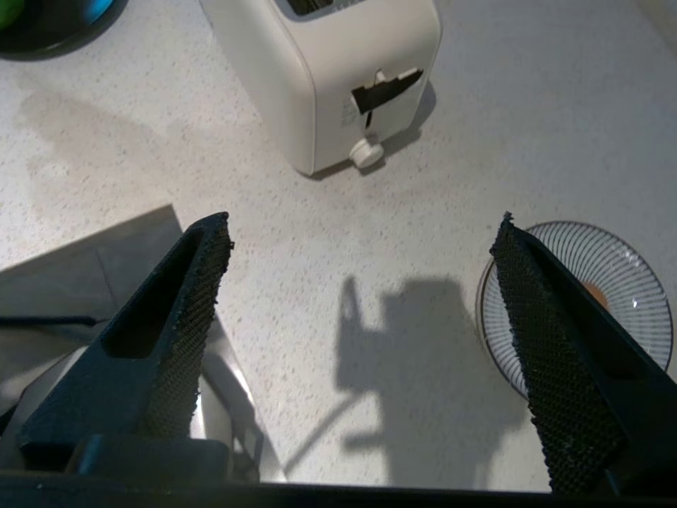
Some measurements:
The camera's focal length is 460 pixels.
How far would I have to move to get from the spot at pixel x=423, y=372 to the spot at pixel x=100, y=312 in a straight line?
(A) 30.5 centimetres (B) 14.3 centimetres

A

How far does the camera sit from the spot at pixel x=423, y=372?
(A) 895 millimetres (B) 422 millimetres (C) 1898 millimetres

B

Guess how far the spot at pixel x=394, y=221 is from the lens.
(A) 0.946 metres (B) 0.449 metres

B

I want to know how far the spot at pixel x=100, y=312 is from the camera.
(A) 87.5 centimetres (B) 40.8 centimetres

B

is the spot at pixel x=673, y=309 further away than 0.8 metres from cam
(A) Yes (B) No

B

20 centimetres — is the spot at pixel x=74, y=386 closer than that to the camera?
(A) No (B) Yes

B

